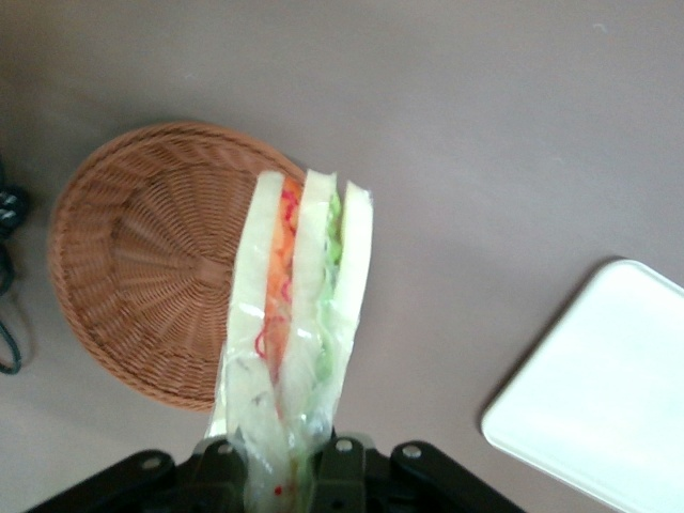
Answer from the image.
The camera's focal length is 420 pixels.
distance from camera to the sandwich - 5.0 inches
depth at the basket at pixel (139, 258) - 17.0 inches
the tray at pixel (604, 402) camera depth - 19.2 inches
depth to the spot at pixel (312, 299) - 5.0 inches
